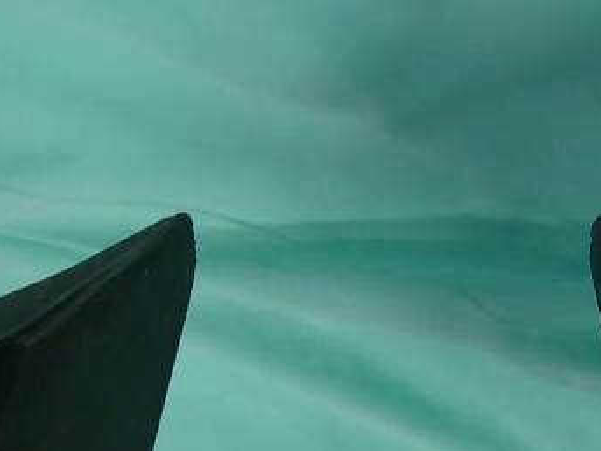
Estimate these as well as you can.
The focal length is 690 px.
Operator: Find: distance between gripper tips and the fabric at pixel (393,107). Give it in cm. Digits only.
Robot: 4.5
